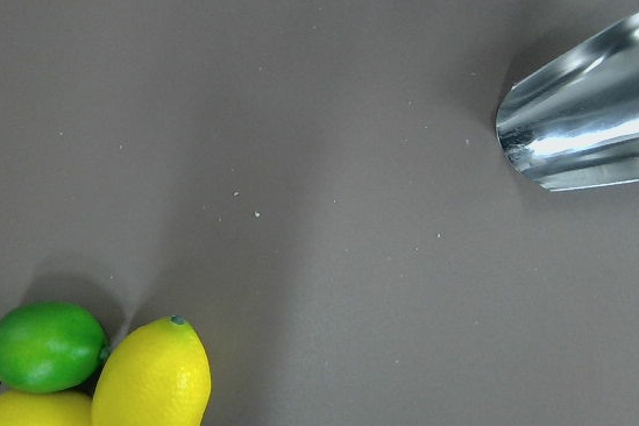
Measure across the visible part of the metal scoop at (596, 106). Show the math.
Real span: about 8.6 cm
Edges: (587, 39), (608, 185)
Span in the image = sqrt((608 - 587)^2 + (185 - 39)^2) = 148 px
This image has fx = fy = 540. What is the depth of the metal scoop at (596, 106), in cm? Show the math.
Depth = focal length * real span / span in the image = 540 * 8.6 / 148 = 31.4 cm
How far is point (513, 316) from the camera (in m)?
0.345
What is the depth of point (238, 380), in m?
0.358
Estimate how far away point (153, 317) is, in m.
0.360
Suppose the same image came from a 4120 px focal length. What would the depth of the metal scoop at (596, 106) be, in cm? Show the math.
Depth = focal length * real span / span in the image = 4120 * 8.6 / 148 = 239.4 cm
